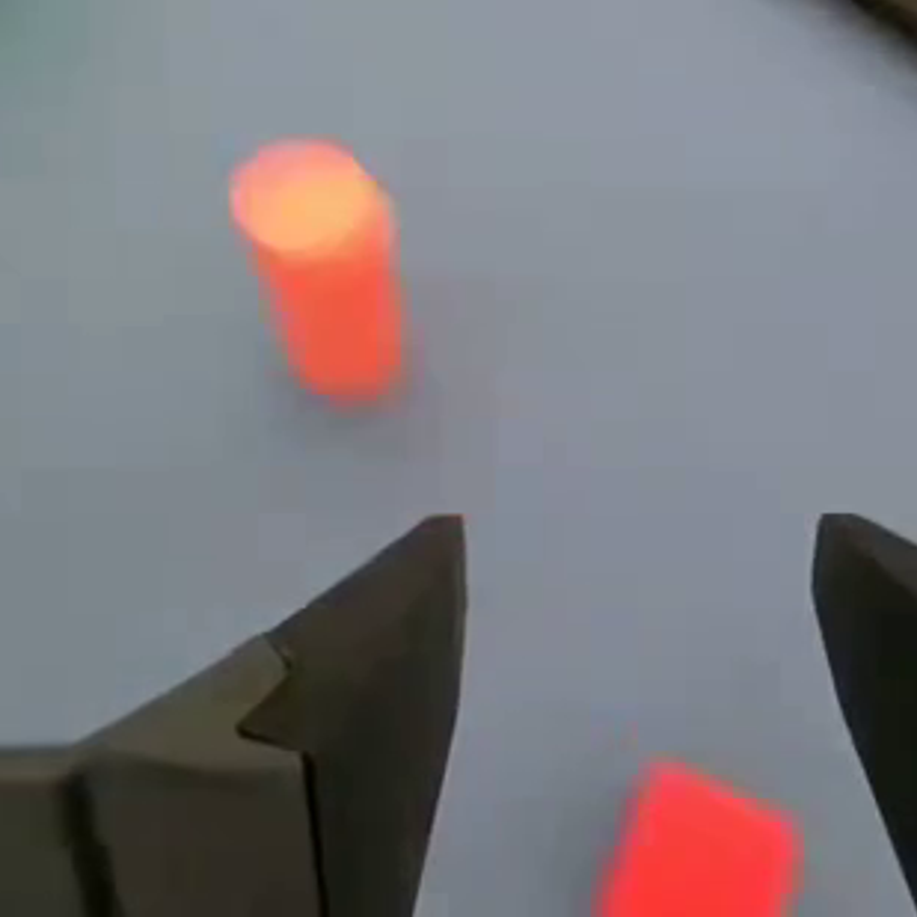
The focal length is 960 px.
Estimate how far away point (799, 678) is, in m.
0.205
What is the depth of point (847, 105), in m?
0.291
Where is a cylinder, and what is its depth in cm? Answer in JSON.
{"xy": [310, 200], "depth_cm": 18.4}
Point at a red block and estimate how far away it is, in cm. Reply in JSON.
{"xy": [710, 847], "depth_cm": 16.0}
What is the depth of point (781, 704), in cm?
20.2
